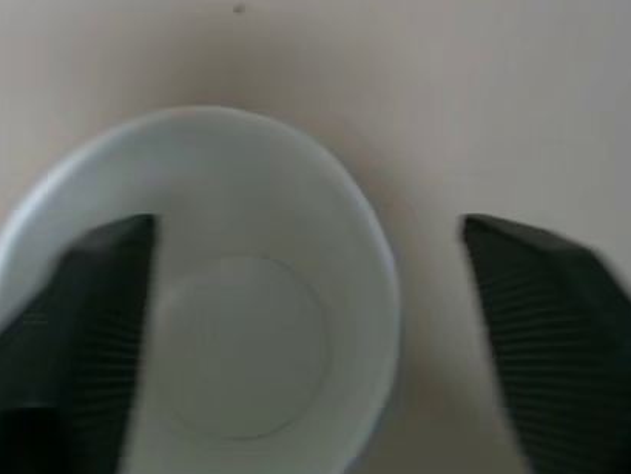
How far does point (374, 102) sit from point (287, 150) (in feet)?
0.28

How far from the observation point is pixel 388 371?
111 mm

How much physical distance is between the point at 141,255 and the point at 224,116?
0.04 m

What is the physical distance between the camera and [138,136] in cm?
12.2

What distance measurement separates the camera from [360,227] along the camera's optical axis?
124 millimetres

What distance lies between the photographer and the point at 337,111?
0.668 ft

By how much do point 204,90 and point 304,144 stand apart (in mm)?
98

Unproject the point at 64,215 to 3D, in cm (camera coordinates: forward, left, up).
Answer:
(12.2, 5.2, 0.4)

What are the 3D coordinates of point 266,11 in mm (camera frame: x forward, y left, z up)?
(213, 18, 81)

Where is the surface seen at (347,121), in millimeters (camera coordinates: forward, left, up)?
(203, -10, 39)

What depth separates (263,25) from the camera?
0.21 metres

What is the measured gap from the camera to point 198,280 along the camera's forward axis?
184 mm

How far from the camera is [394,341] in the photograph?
0.11 m

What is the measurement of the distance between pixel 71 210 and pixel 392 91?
120 millimetres

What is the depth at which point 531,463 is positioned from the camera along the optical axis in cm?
8.8

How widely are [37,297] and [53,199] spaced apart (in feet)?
0.17

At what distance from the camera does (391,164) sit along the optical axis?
0.652 feet

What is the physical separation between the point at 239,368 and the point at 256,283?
2.5cm
